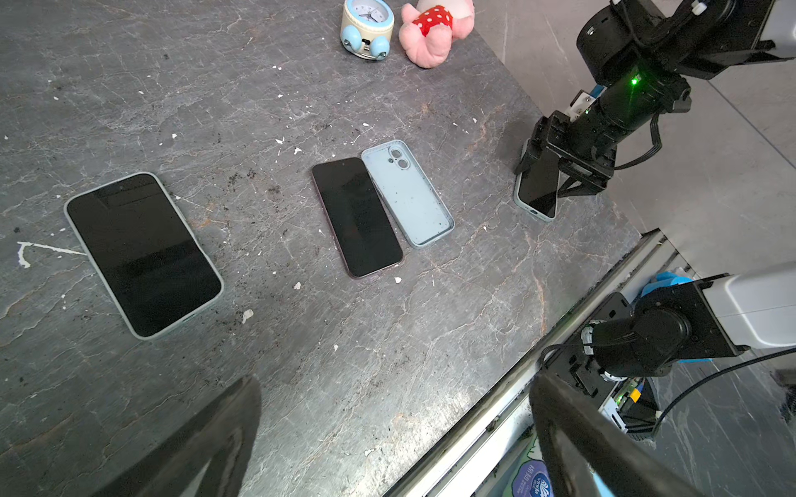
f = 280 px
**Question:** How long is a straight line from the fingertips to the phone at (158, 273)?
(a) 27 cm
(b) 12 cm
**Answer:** (a)

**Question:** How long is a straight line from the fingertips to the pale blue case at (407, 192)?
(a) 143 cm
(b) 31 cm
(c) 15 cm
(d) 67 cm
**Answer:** (b)

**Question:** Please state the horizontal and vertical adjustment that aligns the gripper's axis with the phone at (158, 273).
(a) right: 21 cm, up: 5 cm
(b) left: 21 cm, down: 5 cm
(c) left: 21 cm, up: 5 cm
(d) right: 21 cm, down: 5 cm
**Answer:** (b)

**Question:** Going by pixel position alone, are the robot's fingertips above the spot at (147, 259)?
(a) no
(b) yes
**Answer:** (a)

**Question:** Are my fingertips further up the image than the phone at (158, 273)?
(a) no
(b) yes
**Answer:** (a)

